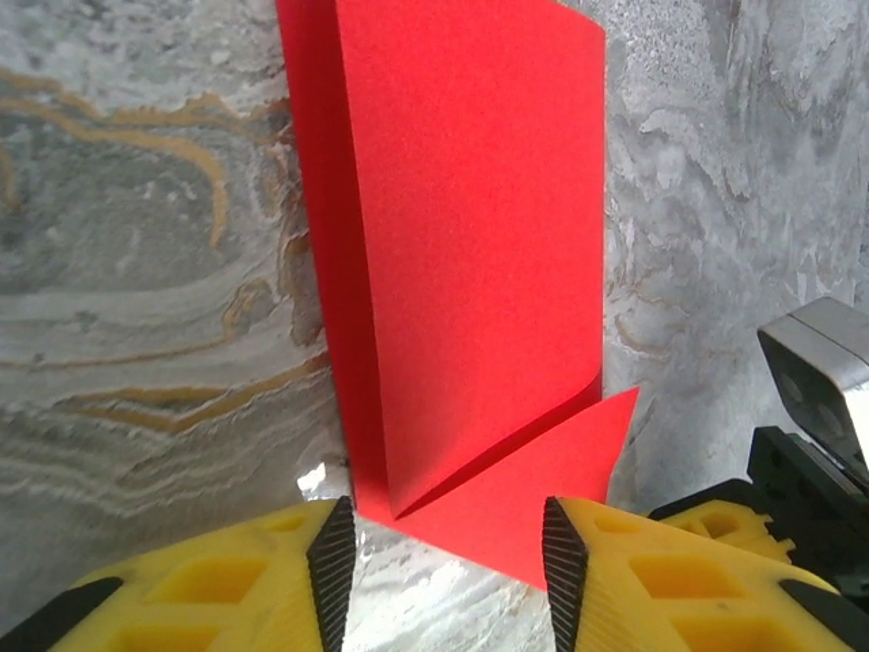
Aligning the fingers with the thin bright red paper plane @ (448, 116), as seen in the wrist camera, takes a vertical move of 6.4 cm up.
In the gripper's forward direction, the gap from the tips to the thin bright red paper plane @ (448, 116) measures 4.4 cm.
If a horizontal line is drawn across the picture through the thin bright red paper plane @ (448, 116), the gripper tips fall below it.
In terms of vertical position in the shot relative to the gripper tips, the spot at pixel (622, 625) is further down.
